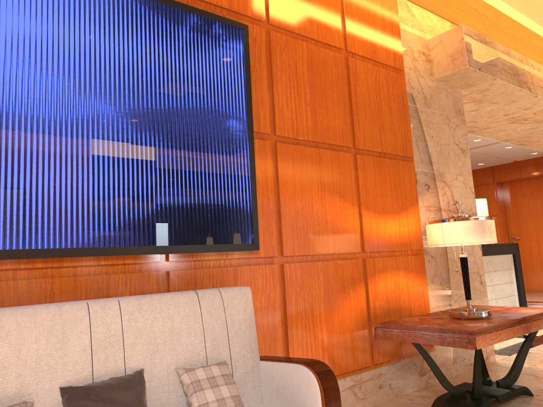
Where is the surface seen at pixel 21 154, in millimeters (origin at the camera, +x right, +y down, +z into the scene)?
(-1109, -134, 2084)

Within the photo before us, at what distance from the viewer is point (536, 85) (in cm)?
532

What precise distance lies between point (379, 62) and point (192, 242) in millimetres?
2418

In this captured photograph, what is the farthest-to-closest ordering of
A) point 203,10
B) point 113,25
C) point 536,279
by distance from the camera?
point 536,279, point 203,10, point 113,25

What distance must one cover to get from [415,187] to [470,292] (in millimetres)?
1107

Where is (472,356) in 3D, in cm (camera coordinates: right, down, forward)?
(182, 156, 426)

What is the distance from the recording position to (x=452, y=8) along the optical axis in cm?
506

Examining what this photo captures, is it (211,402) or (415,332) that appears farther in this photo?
(415,332)

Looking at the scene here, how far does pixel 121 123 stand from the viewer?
7.89 ft

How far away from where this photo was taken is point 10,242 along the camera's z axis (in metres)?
2.00

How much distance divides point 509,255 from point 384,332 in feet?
20.6

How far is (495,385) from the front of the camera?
133 inches

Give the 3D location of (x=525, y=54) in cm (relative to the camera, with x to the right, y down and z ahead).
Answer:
(334, -171, 616)

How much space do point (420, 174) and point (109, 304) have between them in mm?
3046

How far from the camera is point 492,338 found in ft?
9.06

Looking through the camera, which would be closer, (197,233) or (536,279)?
(197,233)

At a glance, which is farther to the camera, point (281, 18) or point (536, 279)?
point (536, 279)

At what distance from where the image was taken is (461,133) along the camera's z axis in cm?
479

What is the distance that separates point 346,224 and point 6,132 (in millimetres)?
2239

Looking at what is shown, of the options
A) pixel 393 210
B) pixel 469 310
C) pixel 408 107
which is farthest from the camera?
pixel 408 107

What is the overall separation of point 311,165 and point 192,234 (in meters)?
1.09

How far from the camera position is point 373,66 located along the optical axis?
3.94 meters

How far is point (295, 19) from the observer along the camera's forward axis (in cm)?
343
